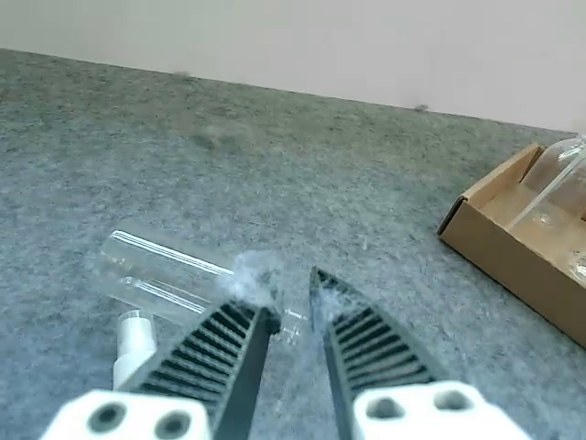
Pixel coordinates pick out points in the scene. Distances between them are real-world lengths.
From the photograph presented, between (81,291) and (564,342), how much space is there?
29.3 cm

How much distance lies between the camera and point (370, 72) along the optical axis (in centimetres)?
44.3

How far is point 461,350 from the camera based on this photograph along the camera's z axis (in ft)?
0.804

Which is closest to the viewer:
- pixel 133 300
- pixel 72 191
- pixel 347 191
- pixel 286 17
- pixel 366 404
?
pixel 366 404

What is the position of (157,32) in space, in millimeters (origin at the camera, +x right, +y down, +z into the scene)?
(-131, -180, 401)

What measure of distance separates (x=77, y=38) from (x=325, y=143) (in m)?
0.260

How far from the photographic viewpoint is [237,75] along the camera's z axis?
433 mm

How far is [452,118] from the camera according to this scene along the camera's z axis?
18.63 inches

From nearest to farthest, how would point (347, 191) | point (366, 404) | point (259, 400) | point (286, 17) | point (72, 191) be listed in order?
point (366, 404) → point (259, 400) → point (72, 191) → point (347, 191) → point (286, 17)

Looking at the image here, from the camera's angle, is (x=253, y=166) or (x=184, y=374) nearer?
(x=184, y=374)

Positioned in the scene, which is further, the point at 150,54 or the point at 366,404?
the point at 150,54

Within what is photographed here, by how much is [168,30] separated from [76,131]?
0.473ft

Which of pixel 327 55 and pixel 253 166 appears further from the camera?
pixel 327 55

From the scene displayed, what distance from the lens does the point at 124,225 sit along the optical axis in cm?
26.5

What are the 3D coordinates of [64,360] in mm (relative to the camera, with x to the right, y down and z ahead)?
(-109, 67, 197)

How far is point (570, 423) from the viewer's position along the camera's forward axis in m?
0.224

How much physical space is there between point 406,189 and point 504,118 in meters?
0.228

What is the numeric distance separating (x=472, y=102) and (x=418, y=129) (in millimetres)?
90

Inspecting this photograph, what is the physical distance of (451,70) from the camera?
1.471 feet

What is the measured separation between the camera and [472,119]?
1.579ft

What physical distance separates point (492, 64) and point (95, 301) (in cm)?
44.4

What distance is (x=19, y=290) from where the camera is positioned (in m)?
0.219

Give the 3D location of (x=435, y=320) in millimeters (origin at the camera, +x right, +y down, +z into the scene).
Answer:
(88, 63, 258)
